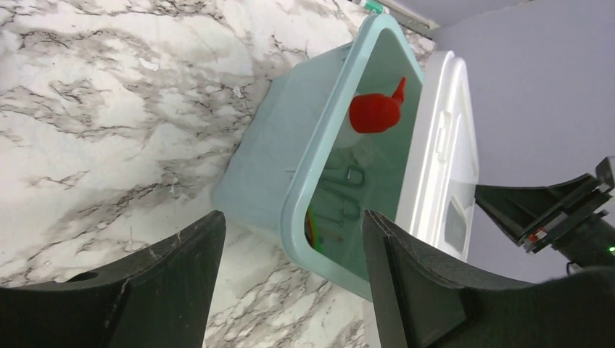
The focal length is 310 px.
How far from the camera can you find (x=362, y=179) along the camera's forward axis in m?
0.486

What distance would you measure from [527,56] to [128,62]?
0.676 metres

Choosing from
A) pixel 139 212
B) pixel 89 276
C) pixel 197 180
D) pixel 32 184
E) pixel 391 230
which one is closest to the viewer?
pixel 89 276

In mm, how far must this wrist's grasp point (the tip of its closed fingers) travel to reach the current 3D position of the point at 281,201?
65

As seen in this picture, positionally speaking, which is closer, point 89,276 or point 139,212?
point 89,276

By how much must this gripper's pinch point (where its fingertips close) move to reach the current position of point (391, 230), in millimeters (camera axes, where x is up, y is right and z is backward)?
(0, 37, 35)

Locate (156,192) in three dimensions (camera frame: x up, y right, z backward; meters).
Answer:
(-0.013, -0.133, -0.269)

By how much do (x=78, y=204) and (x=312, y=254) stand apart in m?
0.178

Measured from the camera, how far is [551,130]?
581mm

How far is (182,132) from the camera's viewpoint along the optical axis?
284 millimetres

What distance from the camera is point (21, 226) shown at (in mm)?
208

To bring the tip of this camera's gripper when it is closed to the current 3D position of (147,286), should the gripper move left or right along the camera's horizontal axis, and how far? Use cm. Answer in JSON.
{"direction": "left", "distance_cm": 3.2}

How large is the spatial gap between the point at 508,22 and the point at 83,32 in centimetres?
70.6

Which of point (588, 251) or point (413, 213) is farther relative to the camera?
point (588, 251)

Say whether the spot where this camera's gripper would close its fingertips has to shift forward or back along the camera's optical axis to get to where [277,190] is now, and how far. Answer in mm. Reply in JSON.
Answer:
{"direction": "forward", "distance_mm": 74}

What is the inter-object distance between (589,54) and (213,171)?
0.653 metres

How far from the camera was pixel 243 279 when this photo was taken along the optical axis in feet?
1.111

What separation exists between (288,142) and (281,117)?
42 mm

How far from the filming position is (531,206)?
1.208 feet

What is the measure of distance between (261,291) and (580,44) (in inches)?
26.20

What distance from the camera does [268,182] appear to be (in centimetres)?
23.7

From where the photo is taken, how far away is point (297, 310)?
402mm

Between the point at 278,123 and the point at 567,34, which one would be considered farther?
the point at 567,34

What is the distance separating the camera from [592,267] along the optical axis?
1.108 feet

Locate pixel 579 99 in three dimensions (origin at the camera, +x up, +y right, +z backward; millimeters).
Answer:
(138, 477, -550)

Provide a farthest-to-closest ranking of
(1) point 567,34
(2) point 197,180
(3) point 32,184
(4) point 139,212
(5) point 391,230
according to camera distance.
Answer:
1. (1) point 567,34
2. (2) point 197,180
3. (4) point 139,212
4. (3) point 32,184
5. (5) point 391,230

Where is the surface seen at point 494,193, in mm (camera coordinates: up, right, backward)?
(-21, 233, -394)
